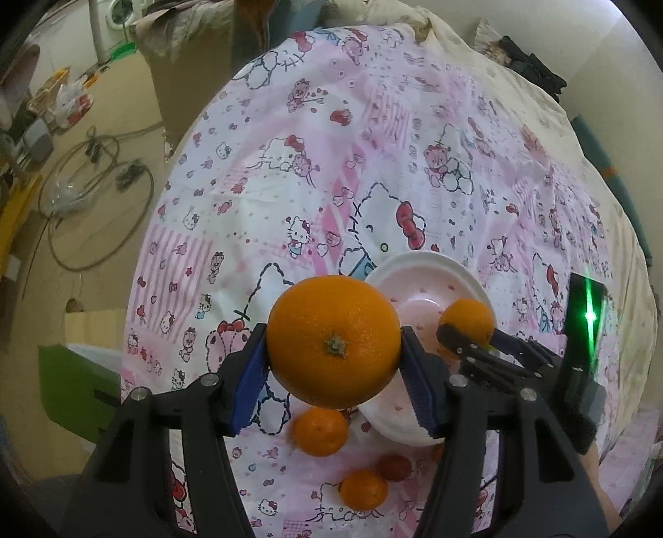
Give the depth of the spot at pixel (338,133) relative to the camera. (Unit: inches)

11.0 inches.

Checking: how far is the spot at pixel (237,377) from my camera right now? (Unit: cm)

7.6 centimeters.

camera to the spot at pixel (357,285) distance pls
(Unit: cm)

10.9 centimeters.

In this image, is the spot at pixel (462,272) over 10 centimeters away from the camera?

Yes.

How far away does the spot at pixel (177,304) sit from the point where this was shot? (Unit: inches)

8.0 inches.

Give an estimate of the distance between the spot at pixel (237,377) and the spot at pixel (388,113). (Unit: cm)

38.1 centimeters.

